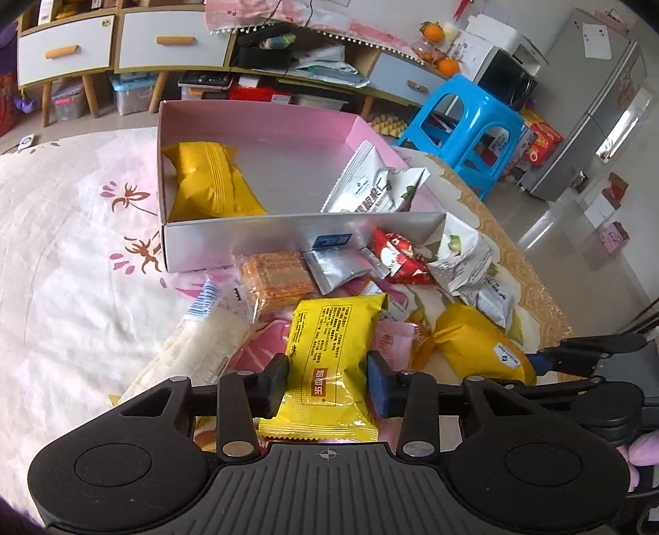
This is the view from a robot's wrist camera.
I'd like to know which is nearer the camera: point (408, 103) or point (407, 280). Answer: point (407, 280)
I'd like to know which is nearer the camera: point (375, 172) or point (181, 180). Answer: point (181, 180)
I'd like to know which is nearer the camera: point (237, 257) or point (558, 207). Answer: point (237, 257)
How far is point (290, 249) from me, looking through this camera? (Unit: millimetres) Just the number. Answer: 226
What is the true 3D distance from point (290, 249) to point (407, 280)? (Unit: millimetres) Just the number. Answer: 103
